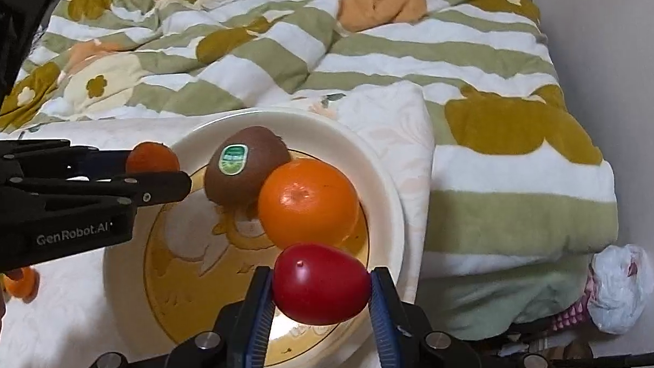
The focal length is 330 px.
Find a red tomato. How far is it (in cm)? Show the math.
Location: (319, 284)
Edge pixels: (272, 284), (371, 284)
Apparent size = 371 − 272 = 99 px
Physical size ≈ 3.4 cm
Depth = focal length × physical size ÷ apparent size = 330 × 3.4 ÷ 99 = 11.3 cm
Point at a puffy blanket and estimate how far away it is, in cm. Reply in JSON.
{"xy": [151, 31], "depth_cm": 80.0}
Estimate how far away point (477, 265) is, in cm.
36.1
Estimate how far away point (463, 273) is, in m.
0.373
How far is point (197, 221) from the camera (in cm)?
23.4
